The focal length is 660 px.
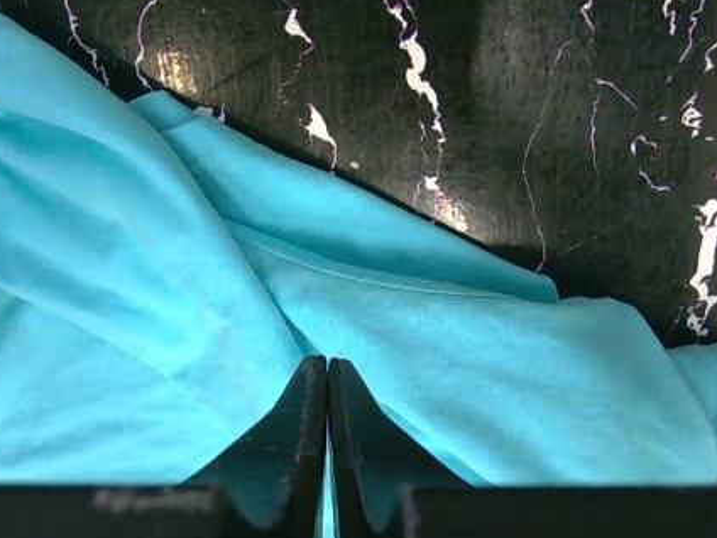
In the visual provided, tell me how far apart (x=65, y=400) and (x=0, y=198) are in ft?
0.334

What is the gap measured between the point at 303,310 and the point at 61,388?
5.31 inches

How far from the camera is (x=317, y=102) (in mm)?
232

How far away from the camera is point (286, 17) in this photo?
0.723 ft

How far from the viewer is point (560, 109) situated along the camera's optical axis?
8.93 inches

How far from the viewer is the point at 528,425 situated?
0.233 meters

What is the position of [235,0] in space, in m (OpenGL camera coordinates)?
(-0.041, 0.089, -0.219)

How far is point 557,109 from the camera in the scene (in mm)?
227

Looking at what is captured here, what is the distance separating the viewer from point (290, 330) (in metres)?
0.238

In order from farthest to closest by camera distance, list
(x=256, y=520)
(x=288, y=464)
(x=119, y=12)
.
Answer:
(x=119, y=12)
(x=288, y=464)
(x=256, y=520)

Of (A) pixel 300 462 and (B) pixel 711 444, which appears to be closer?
(A) pixel 300 462

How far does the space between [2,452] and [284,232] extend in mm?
192

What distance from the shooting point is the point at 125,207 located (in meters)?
0.228

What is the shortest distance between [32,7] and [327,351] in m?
0.157

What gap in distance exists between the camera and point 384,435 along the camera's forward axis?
0.097 m

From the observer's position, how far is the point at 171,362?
0.888ft

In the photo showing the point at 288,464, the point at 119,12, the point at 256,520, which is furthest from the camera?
the point at 119,12

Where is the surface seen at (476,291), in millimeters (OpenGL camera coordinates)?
(41, -8, -236)

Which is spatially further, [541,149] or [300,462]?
[541,149]

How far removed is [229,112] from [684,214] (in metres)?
0.166

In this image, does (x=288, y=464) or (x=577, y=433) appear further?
(x=577, y=433)

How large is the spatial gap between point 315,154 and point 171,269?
0.215ft

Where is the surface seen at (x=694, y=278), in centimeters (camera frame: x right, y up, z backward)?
(12.4, -0.4, -24.9)
